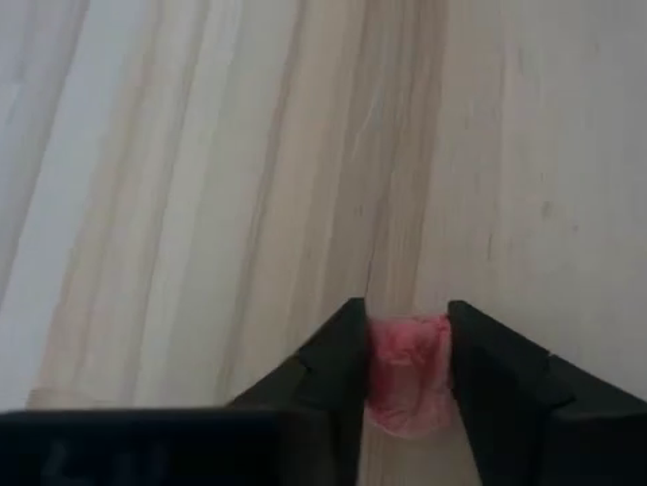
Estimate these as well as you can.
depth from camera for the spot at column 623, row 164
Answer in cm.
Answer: 10.5
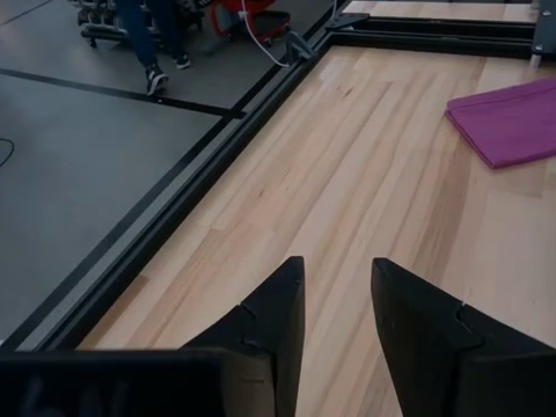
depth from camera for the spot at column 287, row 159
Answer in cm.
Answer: 46.1
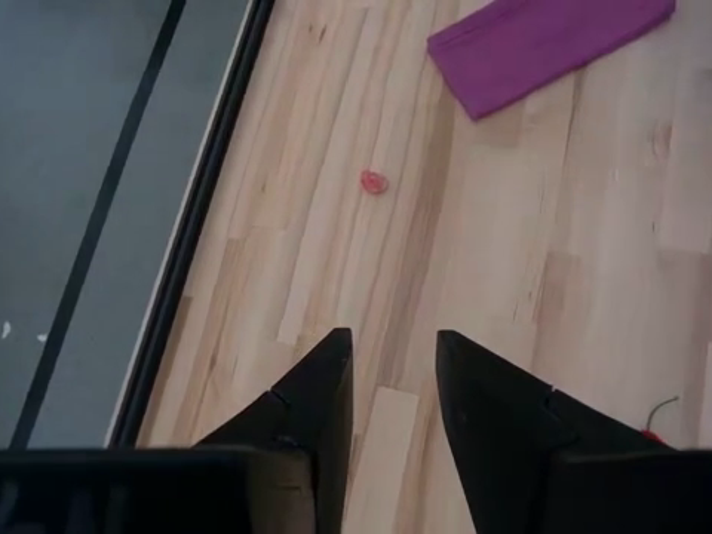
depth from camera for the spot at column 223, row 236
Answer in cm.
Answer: 56.3
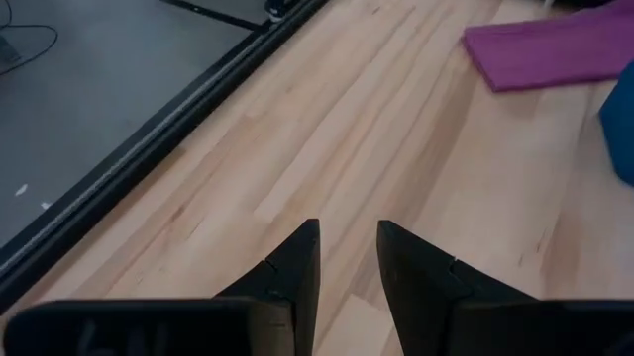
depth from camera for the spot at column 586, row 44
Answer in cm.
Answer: 41.2
